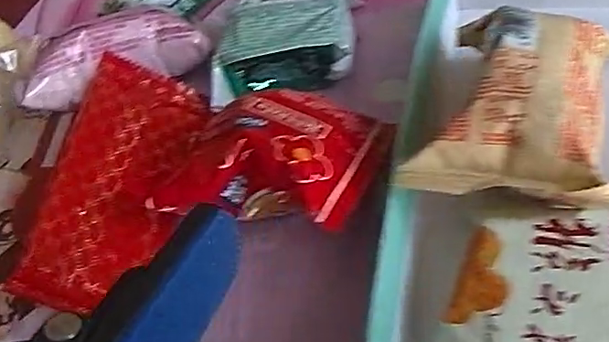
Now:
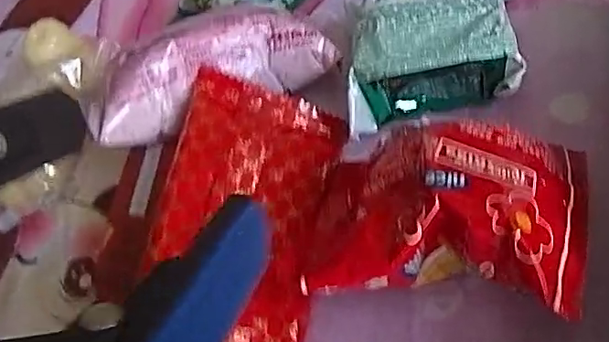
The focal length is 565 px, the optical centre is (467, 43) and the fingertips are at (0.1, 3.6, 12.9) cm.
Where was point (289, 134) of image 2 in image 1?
[167, 107]
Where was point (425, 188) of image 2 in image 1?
[237, 129]
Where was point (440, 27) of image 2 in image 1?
[286, 23]
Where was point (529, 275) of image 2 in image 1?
[303, 196]
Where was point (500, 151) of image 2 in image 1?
[305, 110]
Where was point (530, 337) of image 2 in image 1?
[341, 267]
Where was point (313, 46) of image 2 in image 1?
[191, 38]
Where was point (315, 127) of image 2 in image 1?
[189, 103]
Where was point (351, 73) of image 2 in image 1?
[215, 58]
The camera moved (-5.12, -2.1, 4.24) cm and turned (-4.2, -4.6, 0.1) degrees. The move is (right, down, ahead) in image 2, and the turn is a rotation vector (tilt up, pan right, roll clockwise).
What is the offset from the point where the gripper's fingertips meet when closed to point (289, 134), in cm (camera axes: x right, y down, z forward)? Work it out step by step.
Same point in image 1: (167, 107)
Lens distortion: significant, but it mostly cancels in the depth
Corrected for the turn = (167, 107) rotated by (4.2, 4.6, -0.1) degrees = (224, 64)
Shift in y = 64 - 134 = -70 px
Pixels from centre = 64 - 43 = 21 px
Depth = (focal length * move down - pixels from centre * move ahead) / shift = (565 * (-2.1) - 21 * 4.24) / (-70) = (-1186.5 - 89.04) / (-70) = -1275.54 / (-70) = 18.2 cm
Right of the camera ~ -6.0 cm
Down from the camera ~ 3.1 cm
Offset = (right, down, depth) - fingertips = (-6.0, 3.1, 18.2) - (0.1, 3.6, 12.9) = (-6.1, -0.5, 5.3) cm
Would closing now pinch that exact spot? no
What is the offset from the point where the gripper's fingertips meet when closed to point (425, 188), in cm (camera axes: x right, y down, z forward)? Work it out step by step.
Same point in image 1: (237, 129)
Lens distortion: too large to triangulate
Depth by eye ~ 13.8 cm
Right of the camera = (x - centre x) * depth / focal length = (425 - 467) * 13.8 / 565 = -1.0 cm
Down from the camera = (y - centre y) * depth / focal length = (188 - 43) * 13.8 / 565 = 3.5 cm
Offset = (right, down, depth) - fingertips = (-1.0, 3.5, 13.8) - (0.1, 3.6, 12.9) = (-1.1, -0.1, 0.9) cm
Would closing now pinch that exact spot? maybe
